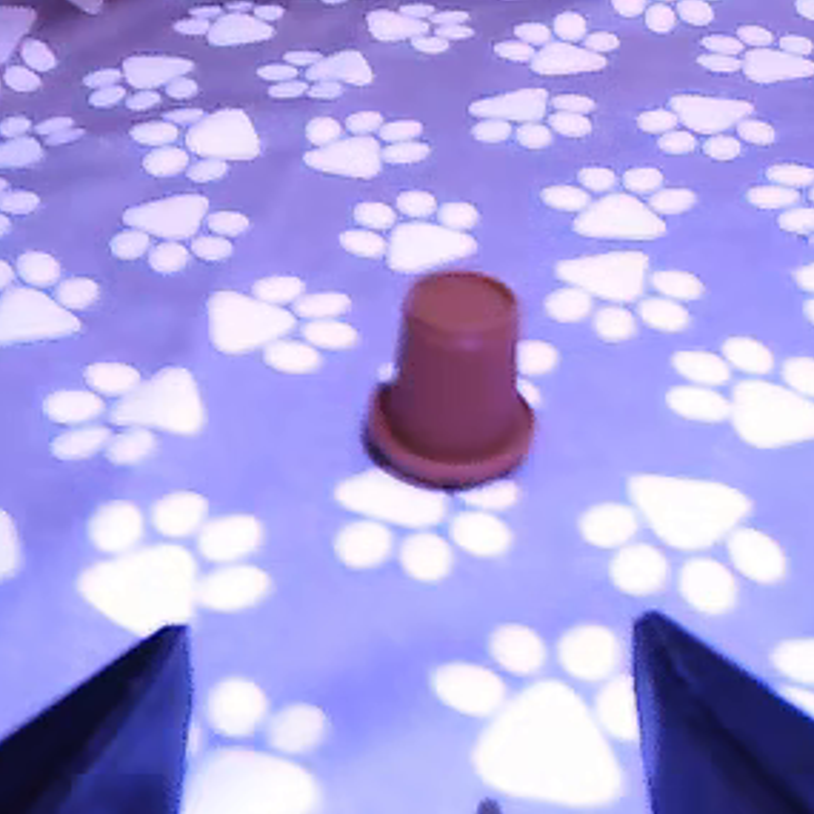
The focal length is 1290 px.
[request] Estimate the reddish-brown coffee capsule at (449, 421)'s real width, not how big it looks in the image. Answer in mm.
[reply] 24 millimeters.
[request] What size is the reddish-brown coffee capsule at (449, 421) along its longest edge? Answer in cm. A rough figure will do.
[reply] 4 centimeters.
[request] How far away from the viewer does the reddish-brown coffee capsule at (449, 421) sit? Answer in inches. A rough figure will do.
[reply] 9 inches.
